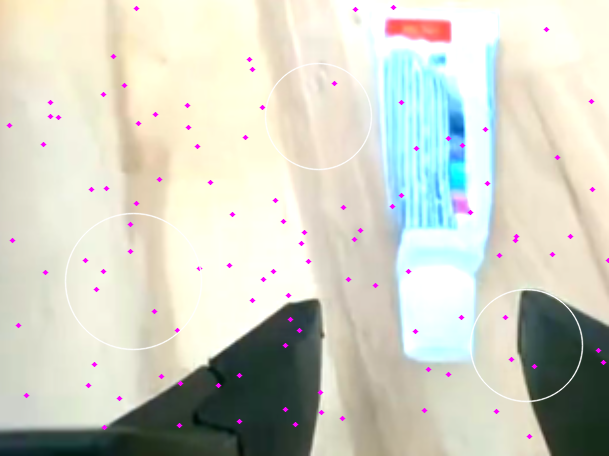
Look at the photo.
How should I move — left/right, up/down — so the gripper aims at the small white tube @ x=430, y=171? Right: 0.6 centimetres, up: 1.7 centimetres
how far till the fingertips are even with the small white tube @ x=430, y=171 3.8 centimetres
